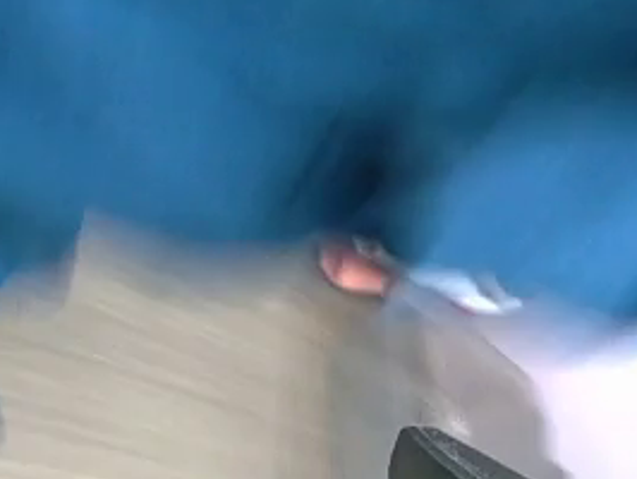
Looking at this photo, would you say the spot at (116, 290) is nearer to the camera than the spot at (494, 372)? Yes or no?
yes
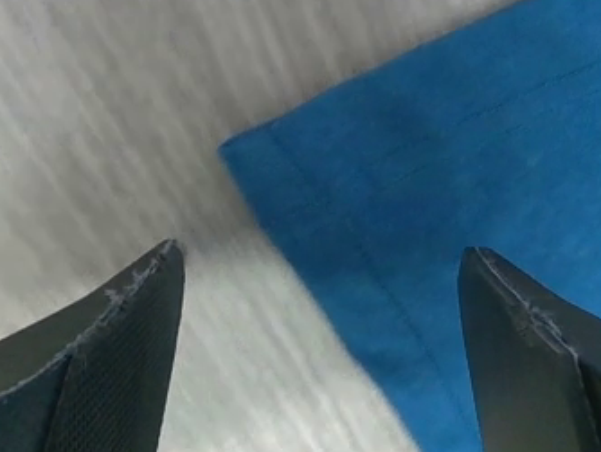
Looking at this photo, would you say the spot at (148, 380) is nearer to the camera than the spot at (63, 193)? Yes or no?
yes
